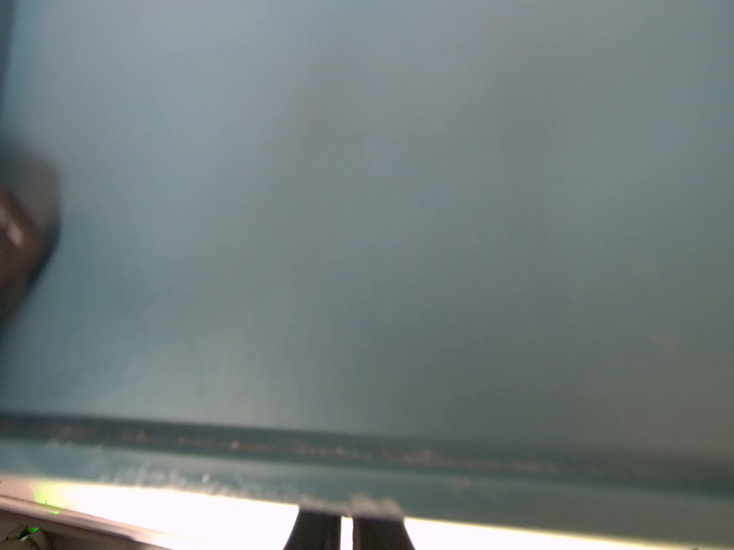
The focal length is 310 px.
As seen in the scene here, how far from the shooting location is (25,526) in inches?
9.60

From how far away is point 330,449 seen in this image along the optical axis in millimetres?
72

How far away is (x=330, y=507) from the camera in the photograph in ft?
0.213

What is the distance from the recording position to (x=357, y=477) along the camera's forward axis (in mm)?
79

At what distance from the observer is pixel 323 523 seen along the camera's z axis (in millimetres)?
62

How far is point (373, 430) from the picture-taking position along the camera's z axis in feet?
0.213

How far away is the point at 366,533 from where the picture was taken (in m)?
0.061

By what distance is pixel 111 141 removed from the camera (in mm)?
52

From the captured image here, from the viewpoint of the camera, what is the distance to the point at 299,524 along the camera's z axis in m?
0.060
